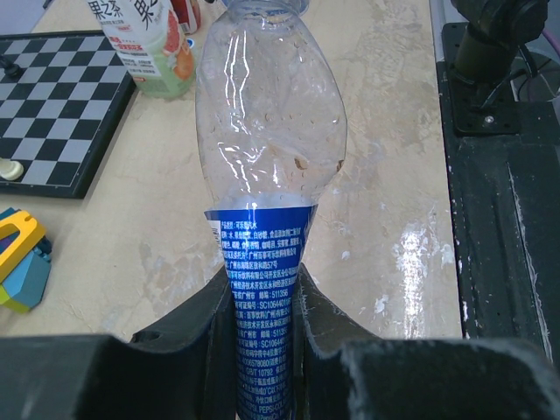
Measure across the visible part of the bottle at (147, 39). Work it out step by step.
Real span ≈ 8.6 cm
Endpoints: (119, 56), (177, 23)
Span in the image = √((177 − 119)² + (56 − 23)²) = 67 px
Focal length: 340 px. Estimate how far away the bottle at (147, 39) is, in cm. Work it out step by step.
Depth = focal length × real span ÷ span in the image = 340 × 8.6 ÷ 67 = 43.6 cm
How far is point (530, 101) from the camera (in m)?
0.403
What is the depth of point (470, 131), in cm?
39.1
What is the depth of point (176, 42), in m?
0.441
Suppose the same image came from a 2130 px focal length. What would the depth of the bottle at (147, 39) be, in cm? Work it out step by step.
Depth = focal length × real span ÷ span in the image = 2130 × 8.6 ÷ 67 = 273.4 cm
